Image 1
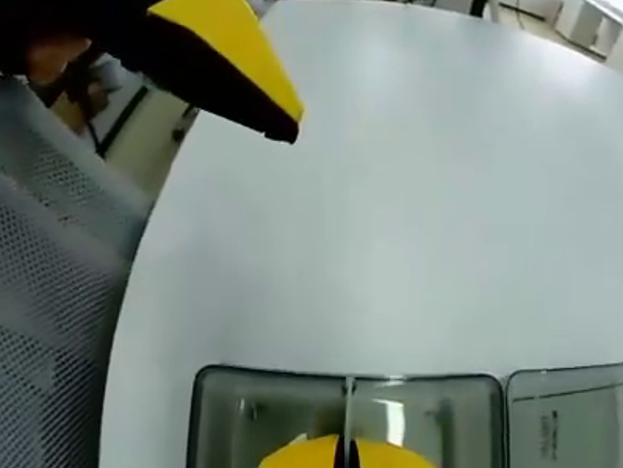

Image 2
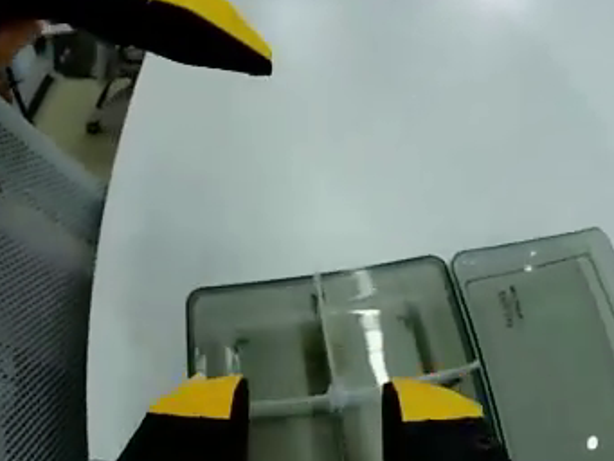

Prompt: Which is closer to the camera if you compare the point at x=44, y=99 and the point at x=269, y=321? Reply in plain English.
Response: Between the point at x=44, y=99 and the point at x=269, y=321, the lens is nearest to the point at x=269, y=321.

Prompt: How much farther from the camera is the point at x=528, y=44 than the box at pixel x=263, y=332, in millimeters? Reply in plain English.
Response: The depth gap between the box at pixel x=263, y=332 and the farther point at x=528, y=44 is 154 mm.

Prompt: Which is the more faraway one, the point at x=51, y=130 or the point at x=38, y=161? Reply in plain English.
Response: Between the point at x=51, y=130 and the point at x=38, y=161, the greater distance from the camera belongs to the point at x=51, y=130.

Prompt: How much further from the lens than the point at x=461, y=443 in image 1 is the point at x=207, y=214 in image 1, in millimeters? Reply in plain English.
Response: The offset in depth of the point at x=207, y=214 in image 1 relative to the point at x=461, y=443 in image 1 is 94 mm.

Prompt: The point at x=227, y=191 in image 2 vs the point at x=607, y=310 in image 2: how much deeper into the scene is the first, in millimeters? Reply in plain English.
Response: Measured from the camera, the point at x=227, y=191 in image 2 sits behind the point at x=607, y=310 in image 2 by 85 mm.

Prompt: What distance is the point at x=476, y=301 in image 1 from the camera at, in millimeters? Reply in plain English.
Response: The camera is separated from the point at x=476, y=301 in image 1 by 164 mm.

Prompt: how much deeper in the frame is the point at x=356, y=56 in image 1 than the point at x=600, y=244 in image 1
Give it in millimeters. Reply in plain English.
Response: With the point at x=600, y=244 in image 1 set to zero depth, the point at x=356, y=56 in image 1 sits at 149 mm.

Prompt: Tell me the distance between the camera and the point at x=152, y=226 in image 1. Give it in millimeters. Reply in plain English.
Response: The picture puts the point at x=152, y=226 in image 1 at a depth of 207 mm.

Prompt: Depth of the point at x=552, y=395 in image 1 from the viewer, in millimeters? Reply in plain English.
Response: Looking through the camera, the point at x=552, y=395 in image 1 is about 106 mm away.

